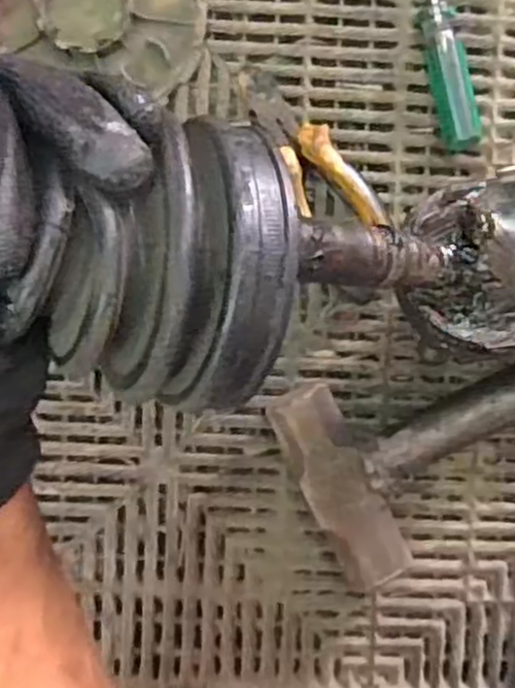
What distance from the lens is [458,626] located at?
19.65 inches

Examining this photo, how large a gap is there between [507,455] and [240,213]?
1.158ft

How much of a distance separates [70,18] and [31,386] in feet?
1.087

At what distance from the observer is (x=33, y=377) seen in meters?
0.232

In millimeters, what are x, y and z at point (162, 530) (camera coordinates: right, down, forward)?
(-58, 118, 511)

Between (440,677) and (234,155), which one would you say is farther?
(440,677)

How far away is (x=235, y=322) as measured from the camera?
0.669ft

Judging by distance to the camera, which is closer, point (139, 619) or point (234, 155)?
point (234, 155)

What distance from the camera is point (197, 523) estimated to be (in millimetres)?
509

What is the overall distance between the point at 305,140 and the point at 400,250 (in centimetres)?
18.3

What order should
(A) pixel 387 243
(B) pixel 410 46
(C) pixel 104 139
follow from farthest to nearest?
1. (B) pixel 410 46
2. (A) pixel 387 243
3. (C) pixel 104 139

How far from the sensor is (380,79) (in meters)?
0.474

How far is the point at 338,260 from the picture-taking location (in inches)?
11.06

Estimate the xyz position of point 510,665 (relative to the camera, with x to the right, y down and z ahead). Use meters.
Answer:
(0.168, 0.211, 0.500)

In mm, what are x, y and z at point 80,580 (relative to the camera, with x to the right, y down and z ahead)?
(-109, 149, 517)

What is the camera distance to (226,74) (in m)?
0.483

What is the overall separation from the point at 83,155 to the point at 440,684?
441 millimetres

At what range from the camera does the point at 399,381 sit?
0.495 meters

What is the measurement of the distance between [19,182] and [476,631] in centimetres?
43.3

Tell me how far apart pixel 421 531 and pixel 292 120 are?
276mm

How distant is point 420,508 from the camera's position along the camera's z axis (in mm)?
497

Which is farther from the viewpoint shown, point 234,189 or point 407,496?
point 407,496

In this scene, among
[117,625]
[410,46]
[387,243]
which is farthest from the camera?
[117,625]
